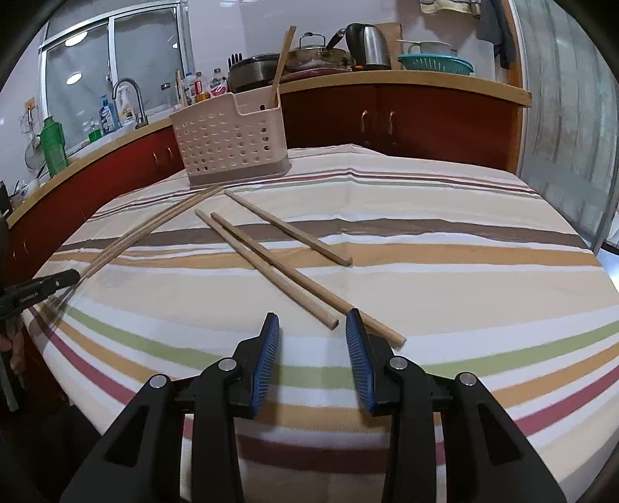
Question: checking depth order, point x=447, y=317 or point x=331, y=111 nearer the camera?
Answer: point x=447, y=317

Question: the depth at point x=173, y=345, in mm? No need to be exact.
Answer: 125 mm

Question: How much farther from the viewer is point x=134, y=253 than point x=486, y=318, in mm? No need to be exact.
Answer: 116 mm

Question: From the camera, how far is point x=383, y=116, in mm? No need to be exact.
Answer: 532 mm

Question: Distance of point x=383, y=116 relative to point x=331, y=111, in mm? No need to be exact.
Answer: 173 mm

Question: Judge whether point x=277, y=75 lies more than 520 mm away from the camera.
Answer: no

